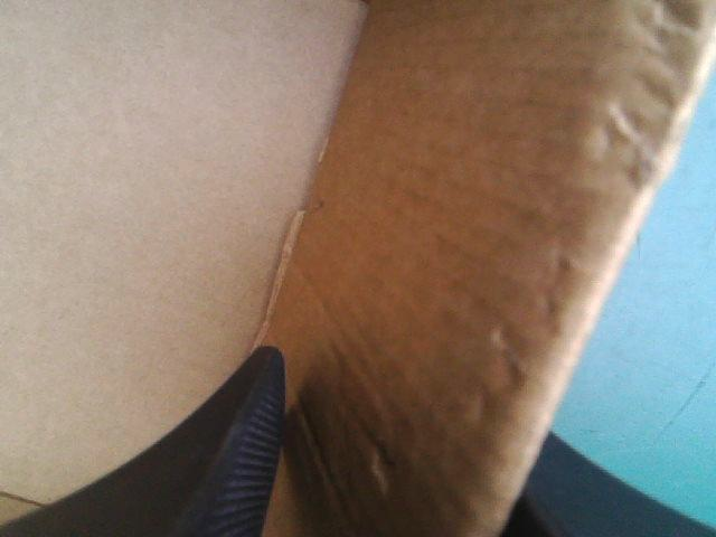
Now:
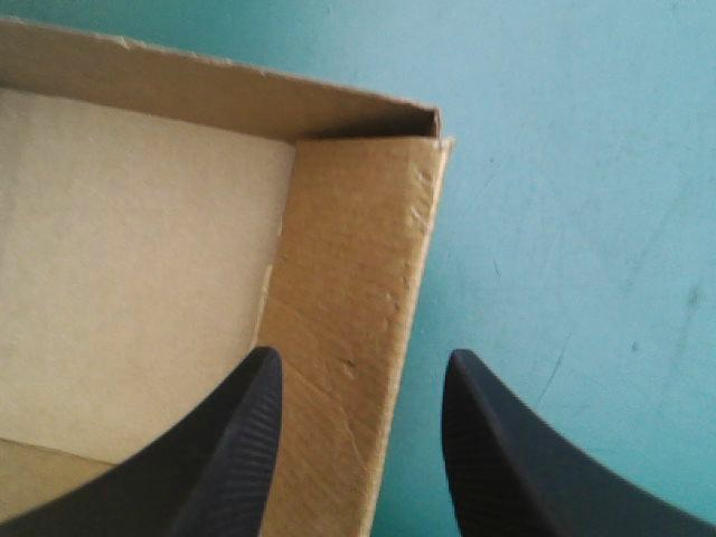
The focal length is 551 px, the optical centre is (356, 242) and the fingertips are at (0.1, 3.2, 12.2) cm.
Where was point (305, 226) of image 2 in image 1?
[357, 147]
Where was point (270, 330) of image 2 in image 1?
[283, 321]
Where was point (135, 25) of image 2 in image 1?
out of view
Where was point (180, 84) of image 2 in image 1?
out of view
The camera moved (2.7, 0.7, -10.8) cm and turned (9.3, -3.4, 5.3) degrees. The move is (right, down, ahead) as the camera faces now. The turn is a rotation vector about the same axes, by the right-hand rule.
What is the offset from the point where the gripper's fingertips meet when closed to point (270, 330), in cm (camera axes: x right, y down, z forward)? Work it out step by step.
Same point in image 1: (283, 321)
Lens distortion: small
Corrected for the turn = (283, 321) rotated by (-9.3, 3.4, -5.3) degrees = (326, 420)
Disparity in y = 420 − 330 = 90 px
Pixels from centre = 420 − 242 = 178 px
Depth = (focal length × move down − pixels from centre × move ahead) ÷ disparity = (551 × 0.7 − 178 × (-10.8)) ÷ 90 = (385.7 − (-1922.4)) ÷ 90 = 2308.1 ÷ 90 = 25.6 cm
Right of the camera = (x − centre x) × depth ÷ focal length = (270 − 356) × 25.6 ÷ 551 = -4.0 cm
Down from the camera = (y − centre y) × depth ÷ focal length = (330 − 242) × 25.6 ÷ 551 = 4.1 cm
From the fingertips = (right, down, depth) − fingertips = (-4.0, 4.1, 25.6) − (0.1, 3.2, 12.2) = (-4.1, 0.9, 13.4) cm
Between the fingers? no
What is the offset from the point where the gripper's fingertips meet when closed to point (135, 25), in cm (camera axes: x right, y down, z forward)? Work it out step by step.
Same point in image 1: out of view, so can't triangulate
Depth by eye ≈ 27.7 cm
Right of the camera ≈ -11.0 cm
Down from the camera ≈ -10.8 cm
From the fingertips = (right, down, depth) − fingertips = (-11.0, -10.8, 27.7) − (0.1, 3.2, 12.2) = (-11.1, -14.0, 15.5) cm
Between the fingers? no
